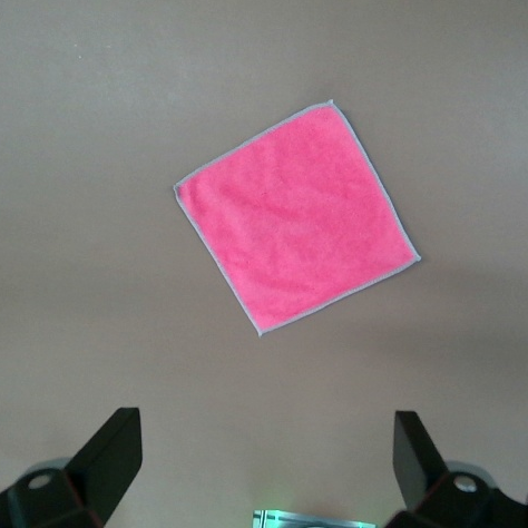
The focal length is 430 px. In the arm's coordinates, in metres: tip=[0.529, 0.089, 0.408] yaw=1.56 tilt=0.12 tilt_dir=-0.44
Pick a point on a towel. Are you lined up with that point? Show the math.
Towel: at (291, 211)
Going straight down, the gripper lands at: (304, 237)
Error right in the picture ≈ -0.015 m
Error up in the picture ≈ 0.036 m
Picture right, in the arm's axes = (cos(yaw), sin(yaw)) = (cos(1.56), sin(1.56)) = (0.011, 1.000)
Picture up, in the arm's axes = (-sin(yaw), cos(yaw)) = (-1.000, 0.011)
Move = error right × picture right + error up × picture up = -0.015 × (0.011, 1.000) + 0.036 × (-1.000, 0.011) = (-0.036, -0.015) m
Target = tip + move = (0.529, 0.089) + (-0.036, -0.015) = (0.493, 0.074) m
Length of the move = √((-0.036)² + (-0.015)²) = 0.039 m
Lined up (within 0.02 m)? 0.039 ≥ 0.02, so no
